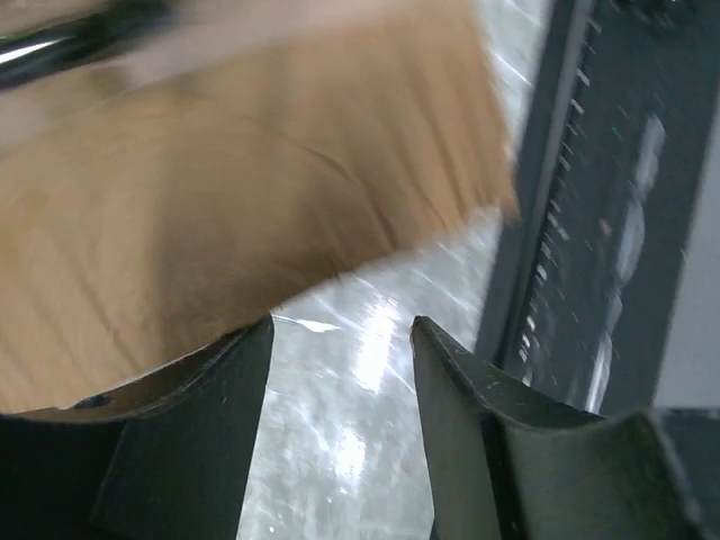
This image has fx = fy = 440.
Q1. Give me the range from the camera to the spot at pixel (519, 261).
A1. 321 mm

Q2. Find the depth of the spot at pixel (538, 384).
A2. 328 mm

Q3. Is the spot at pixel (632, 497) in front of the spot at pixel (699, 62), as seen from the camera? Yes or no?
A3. yes

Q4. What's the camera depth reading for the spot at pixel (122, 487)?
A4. 60 mm

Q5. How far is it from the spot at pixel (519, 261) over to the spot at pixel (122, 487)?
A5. 303 mm

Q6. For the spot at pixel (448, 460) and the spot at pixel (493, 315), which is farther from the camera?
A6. the spot at pixel (493, 315)

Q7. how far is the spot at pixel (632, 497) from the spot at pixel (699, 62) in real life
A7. 408 mm

